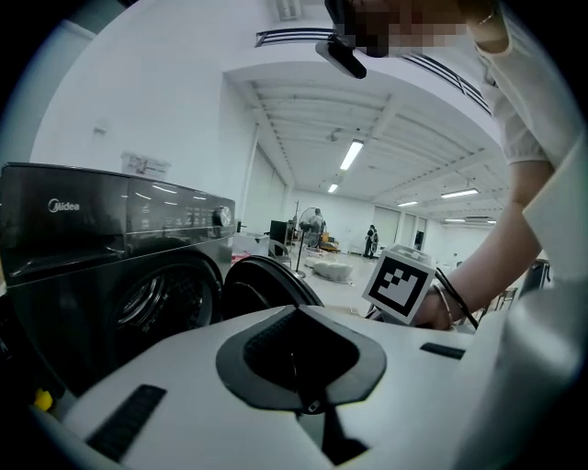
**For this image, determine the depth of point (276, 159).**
Close to 336cm.

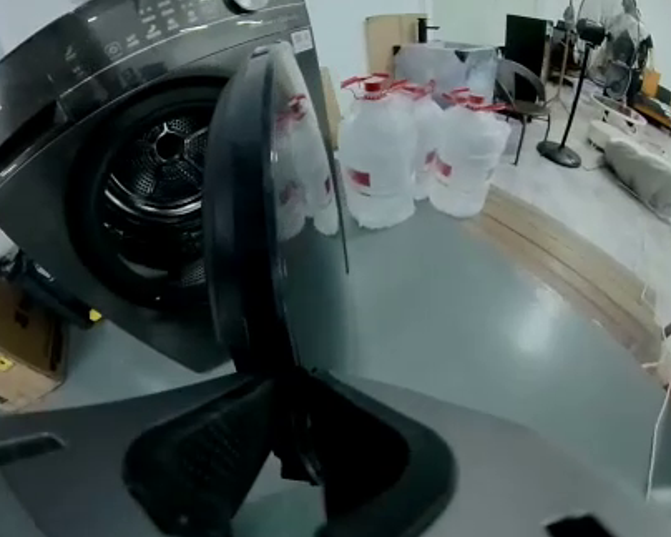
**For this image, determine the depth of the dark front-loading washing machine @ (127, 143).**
Close to 26cm.

